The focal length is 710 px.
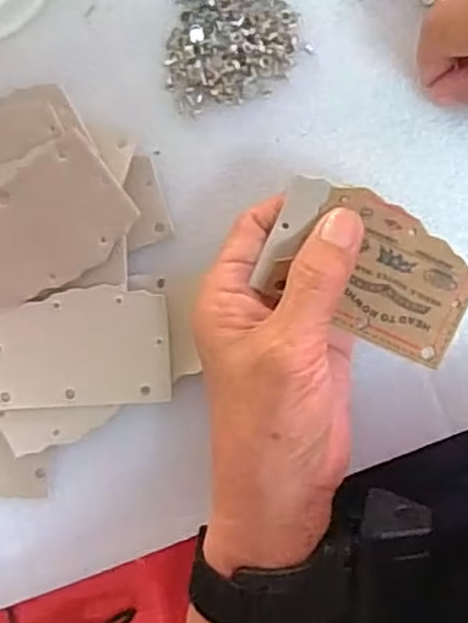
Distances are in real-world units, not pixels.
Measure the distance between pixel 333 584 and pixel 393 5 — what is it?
26.6 centimetres

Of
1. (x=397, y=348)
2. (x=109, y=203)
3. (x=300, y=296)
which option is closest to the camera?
(x=300, y=296)

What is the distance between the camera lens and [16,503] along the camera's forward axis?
36.8cm

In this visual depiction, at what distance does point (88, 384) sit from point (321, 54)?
195 millimetres

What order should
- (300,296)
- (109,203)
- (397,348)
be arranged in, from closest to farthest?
(300,296), (397,348), (109,203)

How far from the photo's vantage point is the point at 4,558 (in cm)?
37.3

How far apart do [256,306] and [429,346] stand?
0.07 meters

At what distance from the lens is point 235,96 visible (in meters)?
0.35

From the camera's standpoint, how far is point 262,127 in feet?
1.14

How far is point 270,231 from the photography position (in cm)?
29.0

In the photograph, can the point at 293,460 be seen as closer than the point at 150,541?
Yes

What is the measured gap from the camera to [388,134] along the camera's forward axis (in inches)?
12.95

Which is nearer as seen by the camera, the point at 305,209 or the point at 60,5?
the point at 305,209

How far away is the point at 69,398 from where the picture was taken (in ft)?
1.15

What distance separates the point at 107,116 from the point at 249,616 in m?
0.24

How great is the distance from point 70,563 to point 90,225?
6.61 inches

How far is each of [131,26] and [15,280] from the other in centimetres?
14.2

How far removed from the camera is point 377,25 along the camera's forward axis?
1.093 ft

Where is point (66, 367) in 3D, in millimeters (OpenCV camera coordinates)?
(-78, 27, 349)

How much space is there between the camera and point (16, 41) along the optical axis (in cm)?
38.1

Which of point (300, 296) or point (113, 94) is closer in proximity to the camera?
point (300, 296)

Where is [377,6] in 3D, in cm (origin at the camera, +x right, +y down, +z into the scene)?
(7.0, -14.8, 33.3)

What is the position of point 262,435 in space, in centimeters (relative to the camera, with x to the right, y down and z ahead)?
(1.1, 4.6, 26.5)
